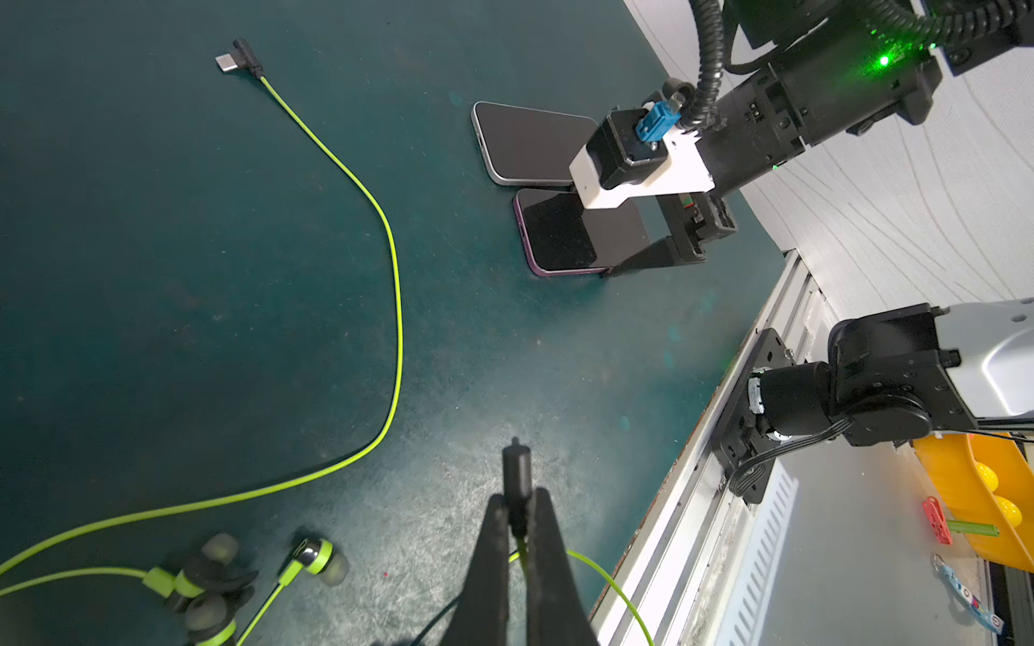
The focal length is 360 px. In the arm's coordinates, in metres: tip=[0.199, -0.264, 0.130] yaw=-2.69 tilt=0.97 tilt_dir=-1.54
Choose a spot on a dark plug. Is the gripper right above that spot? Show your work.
Dark plug: pixel (242, 59)
Spot straight below the gripper: (396, 492)
Gap right in the picture ≈ -0.118 m
Gap up in the picture ≈ 0.223 m
Picture right, in the arm's axes = (cos(yaw), sin(yaw)) = (cos(-2.69), sin(-2.69)) = (-0.900, -0.436)
Picture up, in the arm's axes = (-sin(yaw), cos(yaw)) = (0.436, -0.900)
Move = gap right × picture right + gap up × picture up = -0.118 × (-0.900, -0.436) + 0.223 × (0.436, -0.900) = (0.203, -0.149) m
New position = tip + move = (0.199, -0.264) + (0.203, -0.149) = (0.402, -0.413) m
Length of the move = √(0.203² + (-0.149)²) = 0.252 m
Lined up (within 0.02 m)? 0.252 ≥ 0.02, so no
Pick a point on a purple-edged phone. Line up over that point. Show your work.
Purple-edged phone: pixel (576, 238)
Spot straight below the gripper: (396, 492)
Gap right in the picture ≈ 0.132 m
Gap up in the picture ≈ 0.184 m
Picture right, in the arm's axes = (cos(yaw), sin(yaw)) = (cos(-2.69), sin(-2.69)) = (-0.900, -0.436)
Picture up, in the arm's axes = (-sin(yaw), cos(yaw)) = (0.436, -0.900)
Move = gap right × picture right + gap up × picture up = 0.132 × (-0.900, -0.436) + 0.184 × (0.436, -0.900) = (-0.039, -0.223) m
New position = tip + move = (0.199, -0.264) + (-0.039, -0.223) = (0.160, -0.487) m
Length of the move = √((-0.039)² + (-0.223)²) = 0.226 m
Lined up to begin with (within 0.02 m)? 0.226 ≥ 0.02, so no
